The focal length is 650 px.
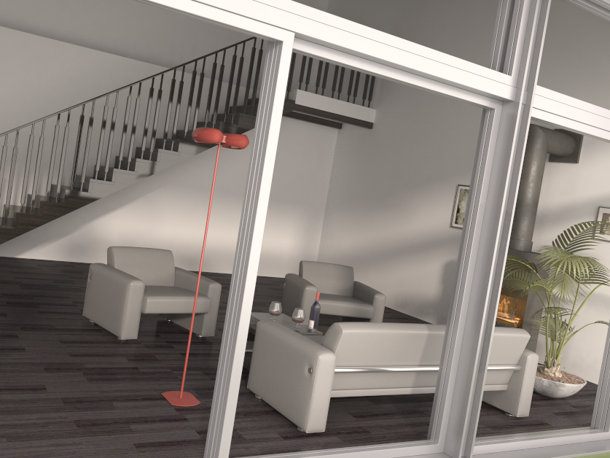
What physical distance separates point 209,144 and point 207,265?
2205 millimetres

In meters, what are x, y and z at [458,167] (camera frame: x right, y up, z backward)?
(2.07, 0.83, -8.73)

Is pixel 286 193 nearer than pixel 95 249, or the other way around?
pixel 95 249

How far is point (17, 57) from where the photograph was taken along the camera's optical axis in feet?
27.9

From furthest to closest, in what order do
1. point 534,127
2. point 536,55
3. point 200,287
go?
point 534,127, point 200,287, point 536,55

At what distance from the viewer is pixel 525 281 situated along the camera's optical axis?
639cm

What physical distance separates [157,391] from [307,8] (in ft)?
8.91

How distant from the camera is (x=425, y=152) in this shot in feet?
30.5

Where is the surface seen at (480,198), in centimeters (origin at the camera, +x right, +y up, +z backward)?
(107, 18, -393)

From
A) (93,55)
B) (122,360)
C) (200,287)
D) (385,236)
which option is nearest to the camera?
(122,360)

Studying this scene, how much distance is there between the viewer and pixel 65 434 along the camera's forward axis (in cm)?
348

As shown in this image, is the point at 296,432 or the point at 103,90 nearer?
the point at 296,432

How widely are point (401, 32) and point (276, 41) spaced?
297 inches

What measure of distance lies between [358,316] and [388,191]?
137 inches

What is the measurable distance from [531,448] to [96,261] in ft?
22.5

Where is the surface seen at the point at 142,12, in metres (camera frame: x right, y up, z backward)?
(-2.59, 3.45, -10.25)

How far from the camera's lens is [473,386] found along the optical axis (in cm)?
399

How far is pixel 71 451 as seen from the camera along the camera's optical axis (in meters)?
3.30

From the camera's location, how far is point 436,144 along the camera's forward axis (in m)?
9.13

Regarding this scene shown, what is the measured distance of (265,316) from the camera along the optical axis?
5.75 m

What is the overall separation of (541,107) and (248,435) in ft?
8.80

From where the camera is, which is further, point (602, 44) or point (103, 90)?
point (103, 90)

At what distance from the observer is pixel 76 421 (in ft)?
12.0
